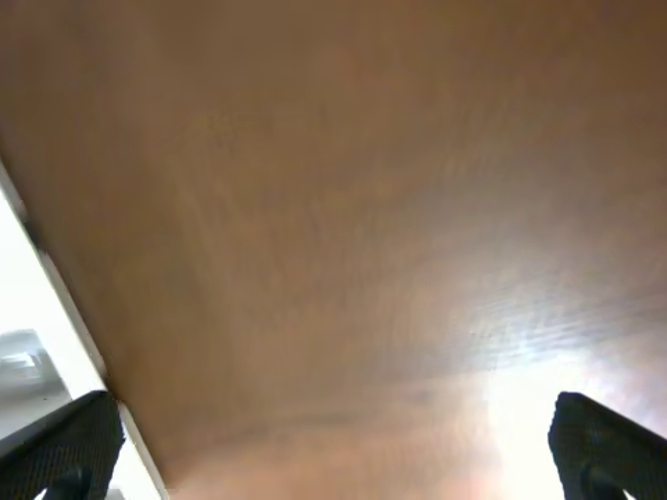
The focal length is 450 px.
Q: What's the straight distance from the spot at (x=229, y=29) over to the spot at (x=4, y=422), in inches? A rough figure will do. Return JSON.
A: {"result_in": 11}
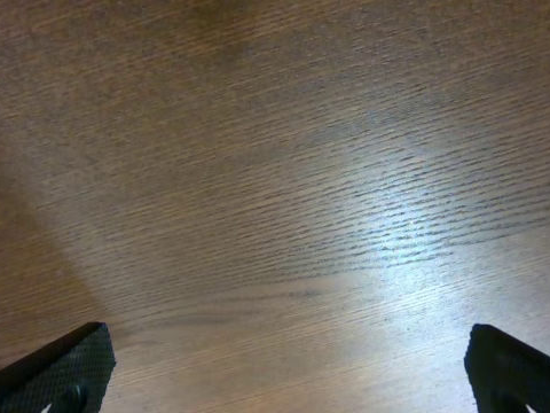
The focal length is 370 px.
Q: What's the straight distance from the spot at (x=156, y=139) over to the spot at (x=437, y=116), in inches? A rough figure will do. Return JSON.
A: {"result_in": 5}
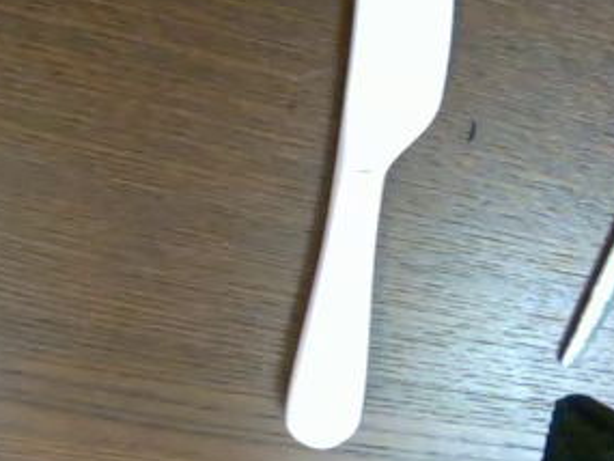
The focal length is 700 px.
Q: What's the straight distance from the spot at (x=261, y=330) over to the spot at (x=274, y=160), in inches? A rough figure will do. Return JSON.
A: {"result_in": 2}
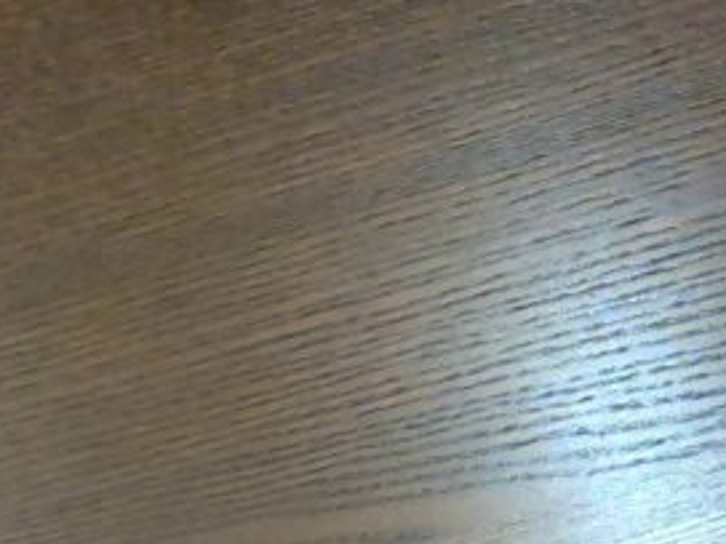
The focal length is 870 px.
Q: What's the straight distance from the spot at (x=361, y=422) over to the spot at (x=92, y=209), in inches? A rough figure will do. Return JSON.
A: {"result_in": 3}
